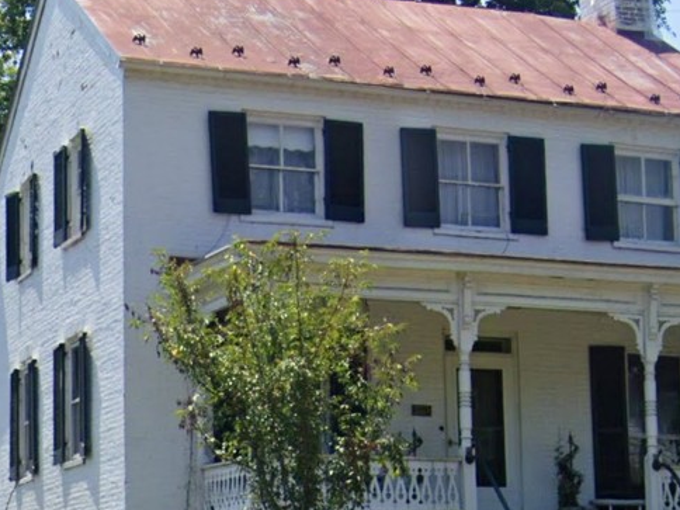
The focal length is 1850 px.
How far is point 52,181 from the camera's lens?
26877 mm

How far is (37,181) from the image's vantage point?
27.8 metres

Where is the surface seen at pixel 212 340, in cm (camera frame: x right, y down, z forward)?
(-108, 73, 1576)

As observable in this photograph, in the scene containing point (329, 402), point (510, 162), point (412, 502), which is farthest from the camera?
point (510, 162)

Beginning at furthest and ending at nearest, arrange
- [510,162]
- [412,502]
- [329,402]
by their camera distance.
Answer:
[510,162] → [412,502] → [329,402]

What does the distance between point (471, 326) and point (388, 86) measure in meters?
4.25

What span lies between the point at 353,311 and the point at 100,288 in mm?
9166

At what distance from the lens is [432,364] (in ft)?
80.6

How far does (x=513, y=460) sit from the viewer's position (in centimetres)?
2480

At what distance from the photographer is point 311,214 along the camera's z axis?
24470 mm

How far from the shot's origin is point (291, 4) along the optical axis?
27.9 metres

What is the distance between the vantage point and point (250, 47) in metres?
25.2

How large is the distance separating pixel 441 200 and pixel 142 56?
15.1 feet

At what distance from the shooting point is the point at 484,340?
82.3ft

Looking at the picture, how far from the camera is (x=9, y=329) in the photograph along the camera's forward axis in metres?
28.8

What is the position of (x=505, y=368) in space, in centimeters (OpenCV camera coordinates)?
(224, 154, 2506)

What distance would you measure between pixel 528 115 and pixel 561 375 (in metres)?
3.66

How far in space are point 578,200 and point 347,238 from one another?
3.65 metres

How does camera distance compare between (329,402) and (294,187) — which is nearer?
(329,402)

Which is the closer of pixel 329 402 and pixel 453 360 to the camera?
pixel 329 402

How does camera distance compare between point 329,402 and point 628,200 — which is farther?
point 628,200

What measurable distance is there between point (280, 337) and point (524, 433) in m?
10.1

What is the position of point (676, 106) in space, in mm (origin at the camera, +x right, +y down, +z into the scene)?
(4886, -2162, 26904)
